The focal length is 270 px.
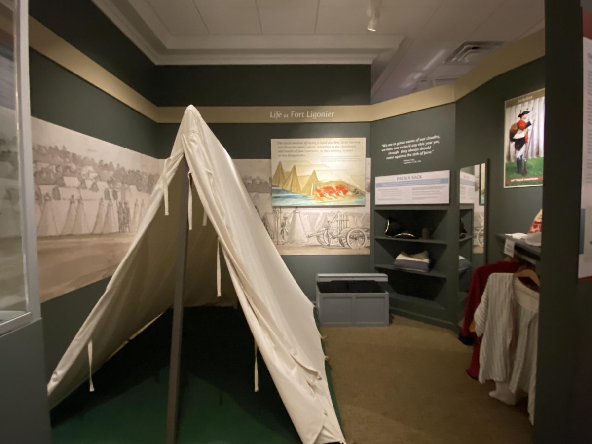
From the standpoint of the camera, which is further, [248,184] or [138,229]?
[248,184]

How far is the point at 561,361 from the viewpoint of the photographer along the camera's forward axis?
111 centimetres

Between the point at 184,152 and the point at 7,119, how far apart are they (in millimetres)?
627

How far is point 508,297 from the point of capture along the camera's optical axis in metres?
1.63

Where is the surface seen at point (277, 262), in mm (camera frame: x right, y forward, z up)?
(-149, 2182, -323)

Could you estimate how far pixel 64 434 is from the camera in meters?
1.46

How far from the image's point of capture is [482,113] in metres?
2.40

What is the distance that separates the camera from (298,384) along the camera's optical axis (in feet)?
4.57

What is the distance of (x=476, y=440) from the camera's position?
1470mm

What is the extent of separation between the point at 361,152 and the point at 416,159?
61 centimetres

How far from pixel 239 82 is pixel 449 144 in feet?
7.89

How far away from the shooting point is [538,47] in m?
1.94

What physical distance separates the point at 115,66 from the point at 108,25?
312mm

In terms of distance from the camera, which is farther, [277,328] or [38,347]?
[277,328]

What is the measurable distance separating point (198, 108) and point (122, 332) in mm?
2444

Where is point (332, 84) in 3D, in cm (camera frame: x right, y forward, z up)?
(42, 317, 161)

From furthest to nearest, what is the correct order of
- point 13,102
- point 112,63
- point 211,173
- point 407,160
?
point 407,160
point 112,63
point 211,173
point 13,102

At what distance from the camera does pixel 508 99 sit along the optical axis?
7.11ft

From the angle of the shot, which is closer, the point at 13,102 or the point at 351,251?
the point at 13,102

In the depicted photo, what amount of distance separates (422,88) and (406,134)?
5.75 feet

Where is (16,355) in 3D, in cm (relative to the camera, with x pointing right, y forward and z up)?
(-95, 92, -45)

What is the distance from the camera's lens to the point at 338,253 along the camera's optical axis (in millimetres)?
3287

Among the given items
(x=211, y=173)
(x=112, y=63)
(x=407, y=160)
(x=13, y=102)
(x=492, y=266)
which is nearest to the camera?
(x=13, y=102)
